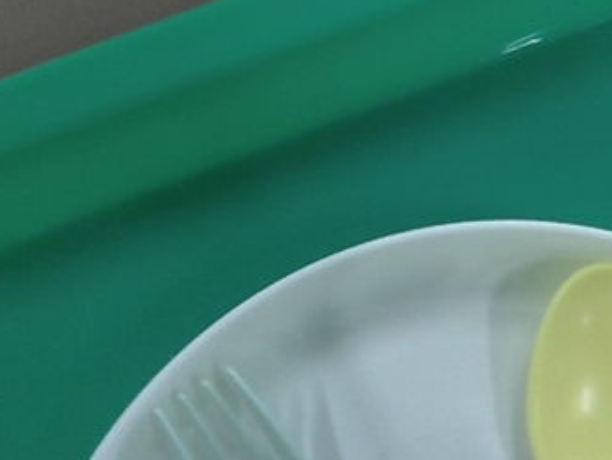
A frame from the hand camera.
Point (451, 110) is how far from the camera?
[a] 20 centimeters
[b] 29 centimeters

[a]

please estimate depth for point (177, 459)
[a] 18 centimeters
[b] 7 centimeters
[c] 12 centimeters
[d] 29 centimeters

[a]

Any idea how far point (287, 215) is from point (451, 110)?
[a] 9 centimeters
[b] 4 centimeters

[b]

